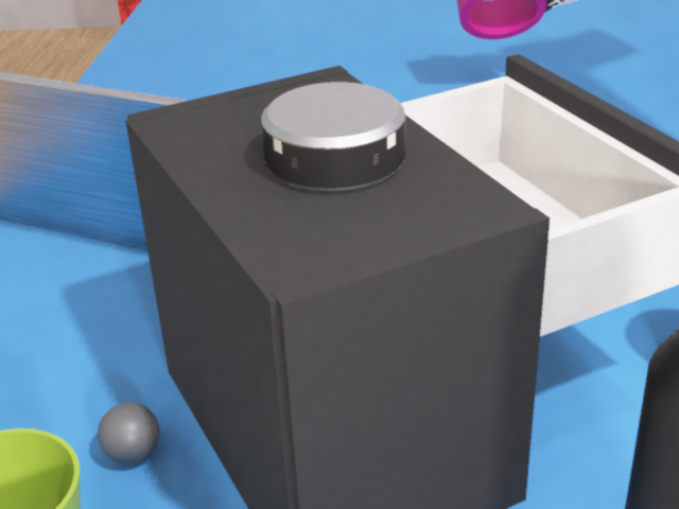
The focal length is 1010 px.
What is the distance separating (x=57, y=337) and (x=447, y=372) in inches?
15.61

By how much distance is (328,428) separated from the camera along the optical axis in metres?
0.55

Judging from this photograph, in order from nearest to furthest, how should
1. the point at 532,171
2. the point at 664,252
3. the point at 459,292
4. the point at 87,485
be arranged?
the point at 459,292 → the point at 664,252 → the point at 87,485 → the point at 532,171

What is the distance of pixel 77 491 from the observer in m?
0.57

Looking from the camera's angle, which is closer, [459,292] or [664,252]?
[459,292]

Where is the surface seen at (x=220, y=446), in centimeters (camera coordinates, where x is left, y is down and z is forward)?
(8.2, 13.2, 69.4)

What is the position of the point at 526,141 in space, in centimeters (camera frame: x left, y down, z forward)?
(-14.4, -8.7, 77.2)

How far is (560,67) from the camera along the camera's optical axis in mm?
1265

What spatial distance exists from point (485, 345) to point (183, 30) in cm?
97.9

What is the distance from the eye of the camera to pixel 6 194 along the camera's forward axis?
0.95 metres

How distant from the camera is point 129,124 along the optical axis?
66.7 centimetres

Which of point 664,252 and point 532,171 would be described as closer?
point 664,252

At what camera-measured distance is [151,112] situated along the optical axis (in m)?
0.68

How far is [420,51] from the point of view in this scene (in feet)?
4.35

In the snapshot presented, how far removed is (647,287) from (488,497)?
17.0 centimetres

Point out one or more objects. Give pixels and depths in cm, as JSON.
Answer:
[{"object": "can", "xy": [334, 137], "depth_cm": 56.1}, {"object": "ball", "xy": [128, 433], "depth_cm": 68.3}]

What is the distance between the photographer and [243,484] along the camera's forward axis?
66.1cm

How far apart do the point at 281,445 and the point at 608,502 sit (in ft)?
0.80
